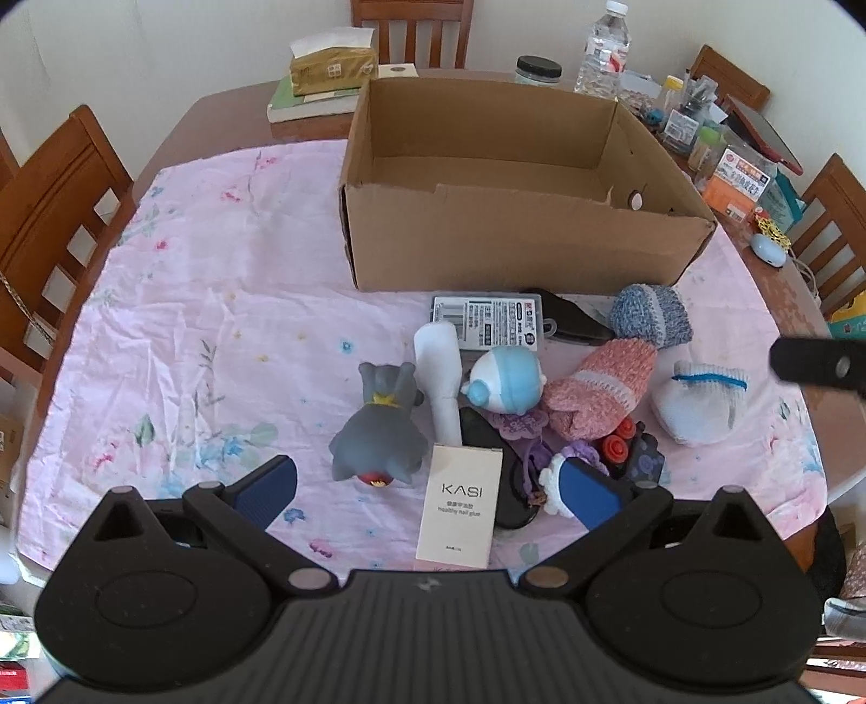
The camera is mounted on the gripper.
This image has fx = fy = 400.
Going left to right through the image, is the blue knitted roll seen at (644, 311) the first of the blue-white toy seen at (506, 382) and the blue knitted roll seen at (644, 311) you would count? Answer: no
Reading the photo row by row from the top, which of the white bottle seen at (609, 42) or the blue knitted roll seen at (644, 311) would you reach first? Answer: the white bottle
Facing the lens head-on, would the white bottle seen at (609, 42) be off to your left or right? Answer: left
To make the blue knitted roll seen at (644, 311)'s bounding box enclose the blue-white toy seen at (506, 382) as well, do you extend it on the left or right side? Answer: left
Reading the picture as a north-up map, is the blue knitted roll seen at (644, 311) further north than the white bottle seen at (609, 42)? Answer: no
